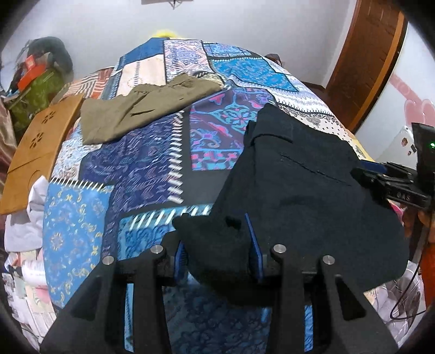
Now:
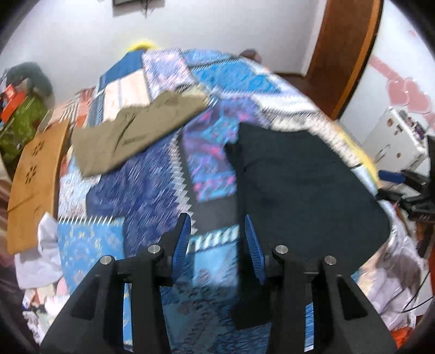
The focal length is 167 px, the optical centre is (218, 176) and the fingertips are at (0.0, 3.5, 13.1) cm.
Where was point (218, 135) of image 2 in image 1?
[227, 117]
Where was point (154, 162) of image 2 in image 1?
[155, 133]
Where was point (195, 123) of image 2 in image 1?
[205, 102]
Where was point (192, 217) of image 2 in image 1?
[180, 187]
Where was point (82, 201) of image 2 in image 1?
[77, 164]
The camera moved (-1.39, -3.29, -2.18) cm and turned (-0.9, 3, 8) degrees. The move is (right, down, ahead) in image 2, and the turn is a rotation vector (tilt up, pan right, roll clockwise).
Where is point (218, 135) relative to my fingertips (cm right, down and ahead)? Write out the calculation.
Same point in image 1: (227, 117)
Lens distortion: too large to triangulate
Depth by eye ~ 29.9 cm
Right of the camera = (x - centre x) * depth / focal length = (218 - 218) * 29.9 / 167 = 0.0 cm
Down from the camera = (y - centre y) * depth / focal length = (135 - 176) * 29.9 / 167 = -7.3 cm
From the fingertips = (right, down, depth) - fingertips = (0.0, -7.3, 29.9) - (0.0, 3.5, 13.1) = (0.0, -10.8, 16.8) cm
Between the fingers? no
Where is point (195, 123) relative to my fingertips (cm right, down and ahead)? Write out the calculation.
Same point in image 1: (205, 102)
Lens distortion: too large to triangulate
Depth by eye ~ 29.1 cm
Right of the camera ~ -4.2 cm
Down from the camera ~ -9.5 cm
From the fingertips = (right, down, depth) - fingertips = (-4.2, -9.5, 29.1) - (0.0, 3.5, 13.1) = (-4.2, -13.0, 16.0) cm
Between the fingers? no
